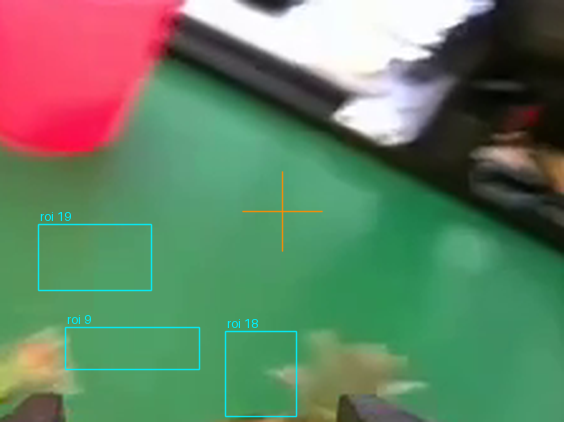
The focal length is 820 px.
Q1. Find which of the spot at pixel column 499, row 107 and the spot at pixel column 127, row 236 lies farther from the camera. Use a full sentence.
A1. Between the spot at pixel column 499, row 107 and the spot at pixel column 127, row 236, the one lying at greater depth is the spot at pixel column 499, row 107.

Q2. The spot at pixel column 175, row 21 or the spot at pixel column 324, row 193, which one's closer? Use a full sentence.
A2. Depth-wise, of the spot at pixel column 324, row 193 and the spot at pixel column 175, row 21, the nearer is the spot at pixel column 324, row 193.

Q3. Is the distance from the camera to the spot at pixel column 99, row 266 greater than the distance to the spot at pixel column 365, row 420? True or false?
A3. True

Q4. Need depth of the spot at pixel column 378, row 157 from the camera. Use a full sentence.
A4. The z-distance from the camera to the spot at pixel column 378, row 157 is 672 millimeters.

